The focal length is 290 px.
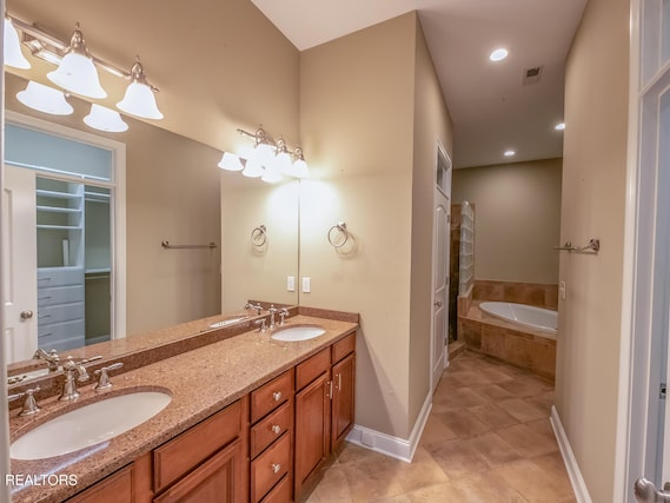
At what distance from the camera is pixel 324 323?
2.11m

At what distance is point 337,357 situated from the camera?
1.87 meters

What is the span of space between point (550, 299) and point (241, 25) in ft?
17.4

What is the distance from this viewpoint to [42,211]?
1.08m

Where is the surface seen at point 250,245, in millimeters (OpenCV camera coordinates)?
(-599, -41, 2105)

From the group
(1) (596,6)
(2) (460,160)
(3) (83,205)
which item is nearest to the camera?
(3) (83,205)

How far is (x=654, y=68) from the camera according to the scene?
0.99 meters

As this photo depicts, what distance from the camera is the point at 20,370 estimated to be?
1056 mm

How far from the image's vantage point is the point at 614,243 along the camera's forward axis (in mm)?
1205

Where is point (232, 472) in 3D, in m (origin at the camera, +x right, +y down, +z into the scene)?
(-0.39, 0.86, 1.14)

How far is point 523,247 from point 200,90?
5.09 meters

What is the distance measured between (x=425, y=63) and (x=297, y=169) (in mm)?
1219

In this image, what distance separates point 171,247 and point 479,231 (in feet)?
16.3

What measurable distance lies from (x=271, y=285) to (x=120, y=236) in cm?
106

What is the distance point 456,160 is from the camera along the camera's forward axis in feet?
15.6

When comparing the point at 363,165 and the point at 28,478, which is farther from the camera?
the point at 363,165

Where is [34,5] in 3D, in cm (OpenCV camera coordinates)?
(-102, -84, 104)

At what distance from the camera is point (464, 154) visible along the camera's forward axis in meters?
4.46

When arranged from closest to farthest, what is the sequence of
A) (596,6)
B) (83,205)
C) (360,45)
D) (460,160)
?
(83,205), (596,6), (360,45), (460,160)

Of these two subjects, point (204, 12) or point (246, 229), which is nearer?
point (204, 12)

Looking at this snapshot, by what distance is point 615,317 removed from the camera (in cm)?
119

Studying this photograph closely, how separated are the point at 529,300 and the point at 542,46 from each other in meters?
3.89

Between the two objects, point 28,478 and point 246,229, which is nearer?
point 28,478
